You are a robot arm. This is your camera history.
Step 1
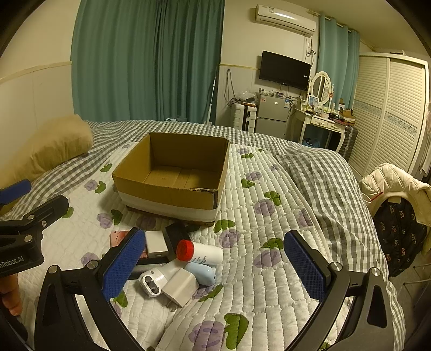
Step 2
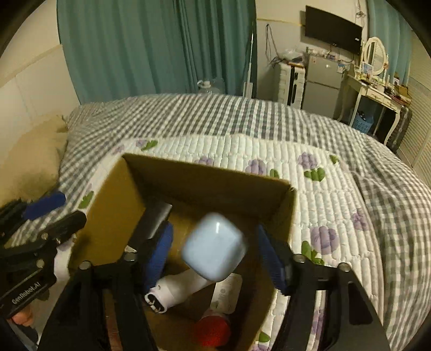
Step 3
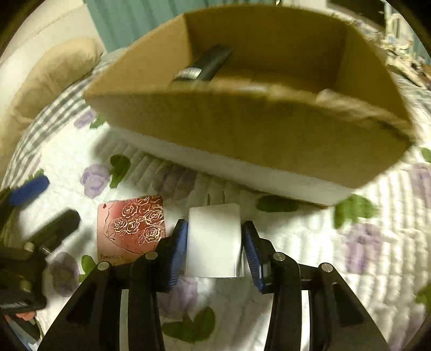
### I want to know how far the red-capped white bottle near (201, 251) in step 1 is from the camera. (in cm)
25.0

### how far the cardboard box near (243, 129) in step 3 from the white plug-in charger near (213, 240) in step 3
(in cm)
7.0

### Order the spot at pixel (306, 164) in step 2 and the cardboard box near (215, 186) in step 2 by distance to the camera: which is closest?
cardboard box near (215, 186) in step 2

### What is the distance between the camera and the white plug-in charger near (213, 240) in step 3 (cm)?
10.3

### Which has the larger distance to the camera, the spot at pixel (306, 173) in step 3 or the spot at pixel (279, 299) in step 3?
spot at pixel (306, 173) in step 3

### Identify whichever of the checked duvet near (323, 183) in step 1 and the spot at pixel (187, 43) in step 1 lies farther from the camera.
spot at pixel (187, 43) in step 1

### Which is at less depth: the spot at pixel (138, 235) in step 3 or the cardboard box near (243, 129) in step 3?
cardboard box near (243, 129) in step 3

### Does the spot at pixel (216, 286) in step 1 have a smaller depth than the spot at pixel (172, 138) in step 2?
Yes

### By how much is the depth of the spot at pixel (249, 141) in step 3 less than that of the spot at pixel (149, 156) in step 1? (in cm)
36.0

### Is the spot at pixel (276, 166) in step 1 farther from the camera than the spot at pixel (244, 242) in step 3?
Yes

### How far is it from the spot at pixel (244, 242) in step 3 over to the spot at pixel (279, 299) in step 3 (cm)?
5.4

